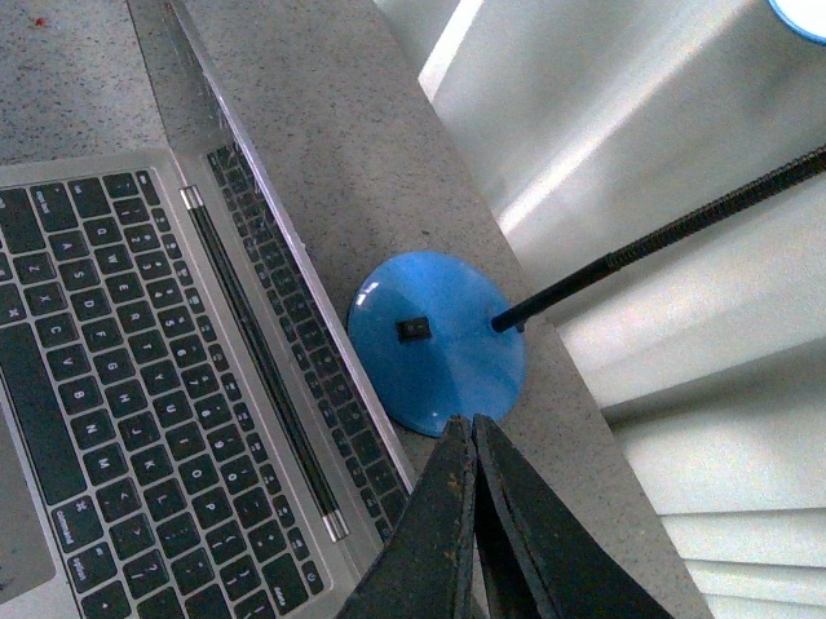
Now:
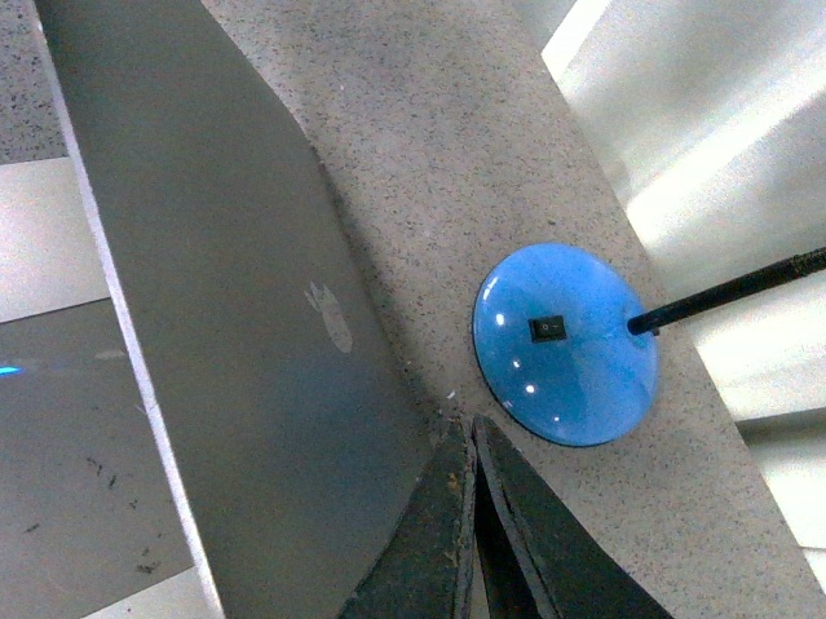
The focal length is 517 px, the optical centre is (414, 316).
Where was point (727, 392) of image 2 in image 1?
[591, 381]
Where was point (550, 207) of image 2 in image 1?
[424, 218]
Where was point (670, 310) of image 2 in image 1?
[527, 306]
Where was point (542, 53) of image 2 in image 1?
[418, 77]
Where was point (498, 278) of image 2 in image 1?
[370, 285]
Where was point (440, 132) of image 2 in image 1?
[316, 150]
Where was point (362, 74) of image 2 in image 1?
[238, 95]
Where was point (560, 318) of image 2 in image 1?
[425, 319]
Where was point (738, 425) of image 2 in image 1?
[602, 411]
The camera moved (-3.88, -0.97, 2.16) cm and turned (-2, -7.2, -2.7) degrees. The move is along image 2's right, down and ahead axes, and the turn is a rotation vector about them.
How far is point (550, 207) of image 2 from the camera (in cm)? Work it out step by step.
In image 1: (424, 218)
Lens distortion: small
Without the rotation = (424, 218) rotated by (2, 7.2, 2.7) degrees = (495, 200)
Parallax in x = 495 - 550 = -55 px
Pixels from centre = 495 - 414 = 81 px
Depth = (focal length * move right - pixels from centre * move ahead) / parallax = (517 * (-3.88) - 81 * 2.16) / (-55) = (-2005.96 - 174.96) / (-55) = -2180.92 / (-55) = 39.7 cm
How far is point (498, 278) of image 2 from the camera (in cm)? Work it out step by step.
In image 1: (370, 285)
Lens distortion: small
Without the rotation = (370, 285) rotated by (2, 7.2, 2.7) degrees = (437, 266)
Parallax in x = 437 - 498 = -61 px
Pixels from centre = 437 - 414 = 23 px
Depth = (focal length * move right - pixels from centre * move ahead) / parallax = (517 * (-3.88) - 23 * 2.16) / (-61) = (-2005.96 - 49.68) / (-61) = -2055.64 / (-61) = 33.7 cm
